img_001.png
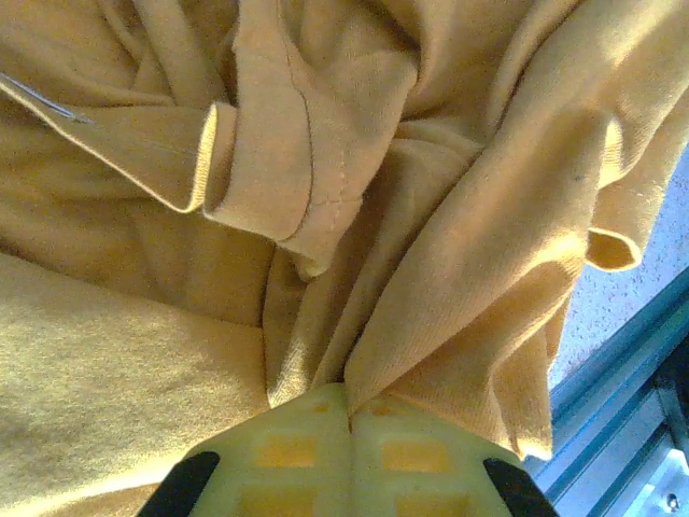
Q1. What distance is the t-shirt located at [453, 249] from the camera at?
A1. 86 mm

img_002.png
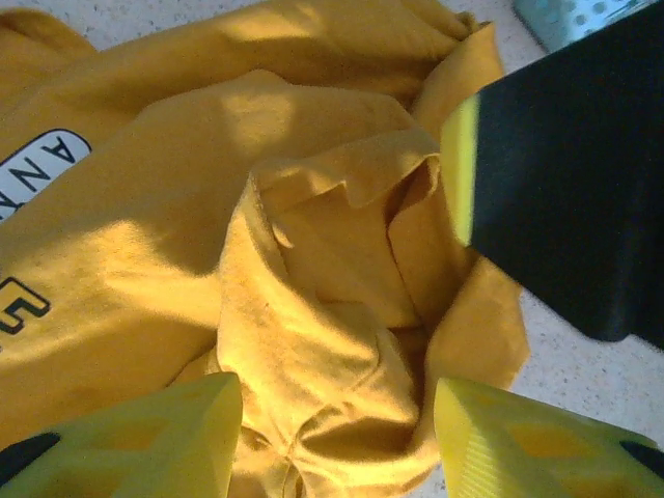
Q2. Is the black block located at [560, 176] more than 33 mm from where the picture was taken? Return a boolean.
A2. true

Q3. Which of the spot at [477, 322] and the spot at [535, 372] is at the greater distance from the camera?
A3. the spot at [535, 372]

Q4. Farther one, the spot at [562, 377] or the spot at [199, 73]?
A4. the spot at [562, 377]

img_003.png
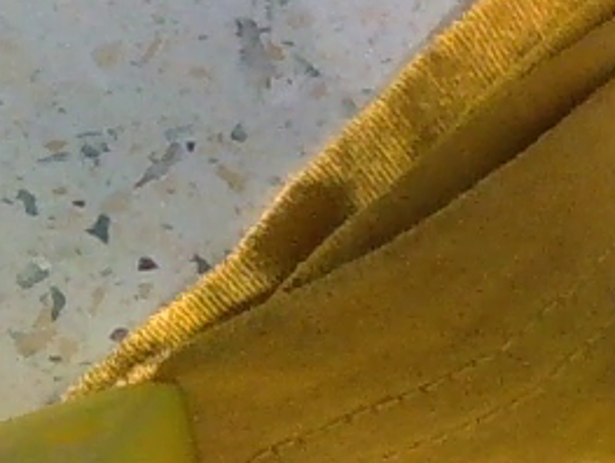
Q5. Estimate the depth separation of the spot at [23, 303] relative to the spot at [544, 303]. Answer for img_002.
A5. 53 mm

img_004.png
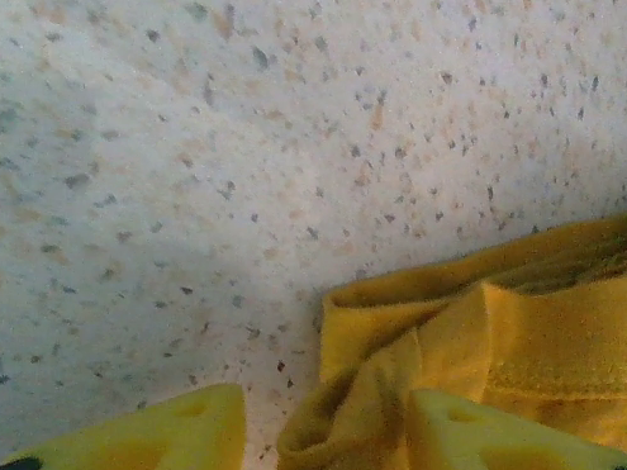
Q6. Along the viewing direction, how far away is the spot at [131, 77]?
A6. 86 mm

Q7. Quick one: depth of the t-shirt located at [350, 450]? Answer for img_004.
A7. 89 mm

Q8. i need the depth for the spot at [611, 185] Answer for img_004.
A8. 172 mm

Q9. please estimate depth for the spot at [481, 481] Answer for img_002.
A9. 66 mm

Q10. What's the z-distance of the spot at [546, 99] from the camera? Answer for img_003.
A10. 91 mm

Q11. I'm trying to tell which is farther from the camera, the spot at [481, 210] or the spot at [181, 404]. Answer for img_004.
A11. the spot at [481, 210]

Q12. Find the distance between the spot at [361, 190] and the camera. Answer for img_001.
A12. 93 mm

